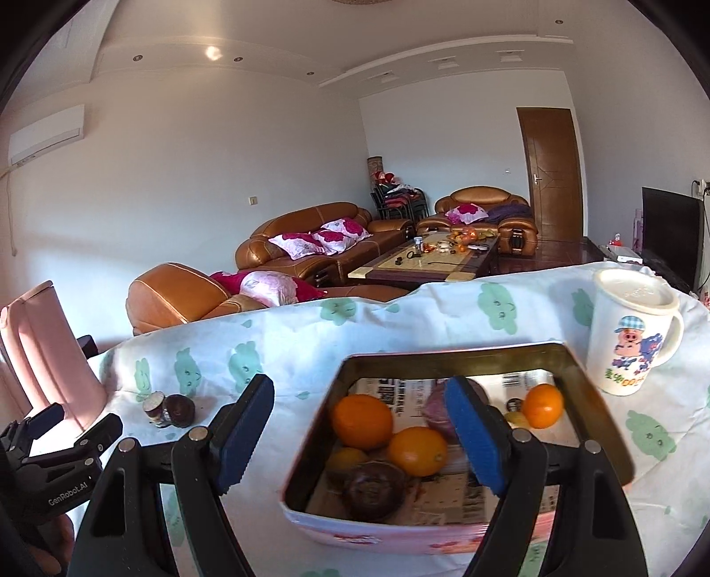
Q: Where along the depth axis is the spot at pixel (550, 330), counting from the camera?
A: 9.7 inches.
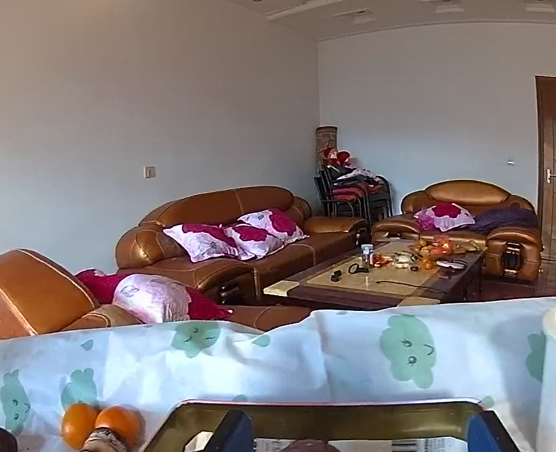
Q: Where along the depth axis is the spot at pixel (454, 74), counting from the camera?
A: 153.0 inches.
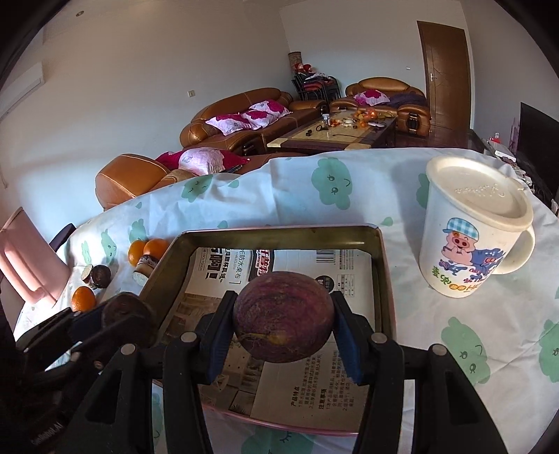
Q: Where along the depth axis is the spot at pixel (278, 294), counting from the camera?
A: 3.7 inches.
